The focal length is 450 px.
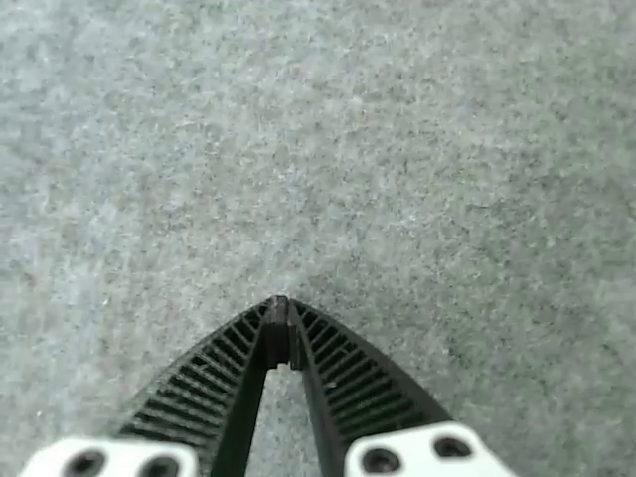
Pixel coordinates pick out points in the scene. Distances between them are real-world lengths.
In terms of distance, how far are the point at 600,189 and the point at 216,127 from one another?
0.115m

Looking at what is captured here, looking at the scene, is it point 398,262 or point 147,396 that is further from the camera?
point 398,262

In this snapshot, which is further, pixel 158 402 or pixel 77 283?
pixel 77 283

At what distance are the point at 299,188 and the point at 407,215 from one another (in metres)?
0.034

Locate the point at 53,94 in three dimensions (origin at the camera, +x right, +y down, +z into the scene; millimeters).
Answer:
(-83, -46, 149)

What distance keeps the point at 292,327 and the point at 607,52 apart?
123 millimetres

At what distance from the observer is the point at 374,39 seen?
14.1 cm

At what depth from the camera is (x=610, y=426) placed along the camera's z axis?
124 millimetres

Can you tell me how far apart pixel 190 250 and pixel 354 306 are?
0.053 m

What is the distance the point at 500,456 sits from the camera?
0.410 ft

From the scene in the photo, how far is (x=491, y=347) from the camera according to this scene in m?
0.129

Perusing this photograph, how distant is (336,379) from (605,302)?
0.285 feet

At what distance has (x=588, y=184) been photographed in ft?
0.429

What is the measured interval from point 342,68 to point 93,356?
0.384ft

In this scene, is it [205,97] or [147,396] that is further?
[205,97]

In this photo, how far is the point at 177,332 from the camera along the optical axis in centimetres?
13.7

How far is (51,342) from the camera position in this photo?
0.141m

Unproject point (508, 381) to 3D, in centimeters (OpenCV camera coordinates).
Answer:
(5.6, 4.1, 12.7)

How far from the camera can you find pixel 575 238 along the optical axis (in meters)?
0.129

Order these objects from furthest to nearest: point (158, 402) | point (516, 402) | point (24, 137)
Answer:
point (24, 137)
point (516, 402)
point (158, 402)

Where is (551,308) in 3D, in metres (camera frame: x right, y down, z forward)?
(0.069, 0.021, 0.129)

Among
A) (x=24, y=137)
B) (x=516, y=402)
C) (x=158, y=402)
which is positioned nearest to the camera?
(x=158, y=402)

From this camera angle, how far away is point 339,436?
77 millimetres
